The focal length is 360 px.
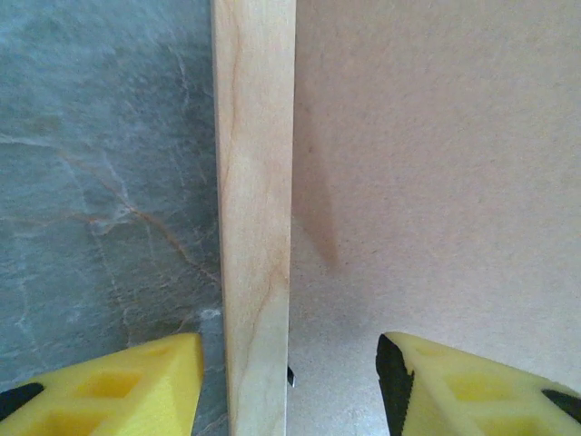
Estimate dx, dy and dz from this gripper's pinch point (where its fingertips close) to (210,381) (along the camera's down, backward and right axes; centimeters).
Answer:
(1.4, -1.2, -2.4)

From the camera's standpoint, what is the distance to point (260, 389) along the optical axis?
9.1cm

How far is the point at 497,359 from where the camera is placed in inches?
5.21

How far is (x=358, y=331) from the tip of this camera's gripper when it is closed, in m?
0.028

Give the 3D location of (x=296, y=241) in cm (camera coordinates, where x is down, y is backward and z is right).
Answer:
(0.6, -9.7, 0.3)

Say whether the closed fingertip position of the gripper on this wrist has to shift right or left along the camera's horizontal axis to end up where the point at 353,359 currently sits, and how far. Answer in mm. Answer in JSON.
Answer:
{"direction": "right", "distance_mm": 21}

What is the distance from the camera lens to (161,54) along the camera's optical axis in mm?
76

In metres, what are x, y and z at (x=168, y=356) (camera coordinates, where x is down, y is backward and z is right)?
(0.030, -0.077, -0.025)

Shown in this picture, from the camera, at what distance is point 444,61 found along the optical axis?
91 mm

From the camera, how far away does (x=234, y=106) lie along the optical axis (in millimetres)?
68

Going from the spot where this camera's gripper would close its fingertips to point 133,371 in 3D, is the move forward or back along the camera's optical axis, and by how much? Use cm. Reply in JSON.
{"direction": "back", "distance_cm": 2.3}

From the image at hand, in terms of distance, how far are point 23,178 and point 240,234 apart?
4.9 cm

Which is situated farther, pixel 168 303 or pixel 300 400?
pixel 300 400

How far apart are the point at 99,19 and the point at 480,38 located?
9.1 cm

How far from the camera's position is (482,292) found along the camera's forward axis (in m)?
0.119

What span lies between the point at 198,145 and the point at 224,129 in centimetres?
1.7

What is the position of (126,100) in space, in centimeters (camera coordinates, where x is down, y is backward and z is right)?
(-2.6, -7.7, -3.5)

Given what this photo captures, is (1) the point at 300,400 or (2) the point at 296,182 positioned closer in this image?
(2) the point at 296,182

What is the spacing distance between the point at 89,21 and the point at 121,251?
5.0cm

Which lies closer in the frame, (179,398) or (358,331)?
(179,398)

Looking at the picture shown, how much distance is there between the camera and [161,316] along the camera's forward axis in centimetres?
9.5

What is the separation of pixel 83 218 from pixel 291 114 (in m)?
0.054

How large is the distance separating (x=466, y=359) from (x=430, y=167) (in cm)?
5.1

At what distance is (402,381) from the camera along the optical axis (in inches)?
2.97

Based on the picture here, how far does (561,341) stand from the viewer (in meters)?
0.138
